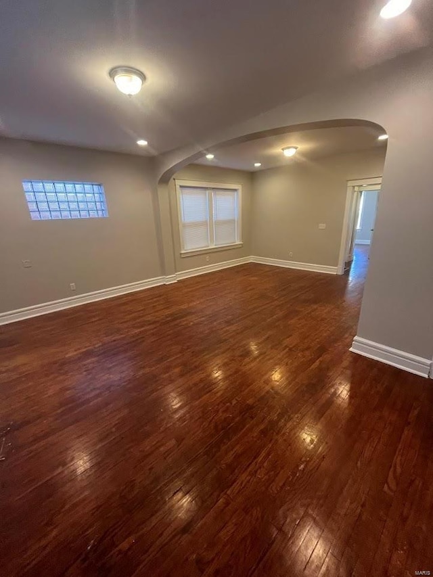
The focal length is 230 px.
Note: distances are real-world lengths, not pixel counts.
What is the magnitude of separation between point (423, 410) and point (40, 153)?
18.0ft

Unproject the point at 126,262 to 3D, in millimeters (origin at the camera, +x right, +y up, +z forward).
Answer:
(-1831, 521, 4734)

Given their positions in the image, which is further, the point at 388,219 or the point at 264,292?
the point at 264,292

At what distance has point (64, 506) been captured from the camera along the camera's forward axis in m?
1.29

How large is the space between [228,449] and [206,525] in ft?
1.37

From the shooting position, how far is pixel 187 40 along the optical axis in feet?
5.19

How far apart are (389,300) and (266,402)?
1.54 m

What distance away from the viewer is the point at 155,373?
7.72 feet

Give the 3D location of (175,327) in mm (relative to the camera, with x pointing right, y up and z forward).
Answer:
(-578, -554, 3297)

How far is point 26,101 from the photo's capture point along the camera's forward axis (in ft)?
7.46

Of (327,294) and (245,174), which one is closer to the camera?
(327,294)

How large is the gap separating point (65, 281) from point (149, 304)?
1.49 metres

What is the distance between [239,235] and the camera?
679 cm

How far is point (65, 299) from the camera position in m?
4.10

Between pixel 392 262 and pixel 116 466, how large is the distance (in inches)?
108

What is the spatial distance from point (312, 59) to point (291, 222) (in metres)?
4.57

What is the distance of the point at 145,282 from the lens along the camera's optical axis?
509 cm

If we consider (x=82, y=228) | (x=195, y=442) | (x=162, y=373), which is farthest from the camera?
(x=82, y=228)

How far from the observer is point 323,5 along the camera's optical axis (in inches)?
52.4

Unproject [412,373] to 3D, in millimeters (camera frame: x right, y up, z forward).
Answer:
(1878, -811, 2240)

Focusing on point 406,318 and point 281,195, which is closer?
point 406,318

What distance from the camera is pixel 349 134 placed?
11.5 feet

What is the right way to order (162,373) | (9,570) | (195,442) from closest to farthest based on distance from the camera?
(9,570) < (195,442) < (162,373)
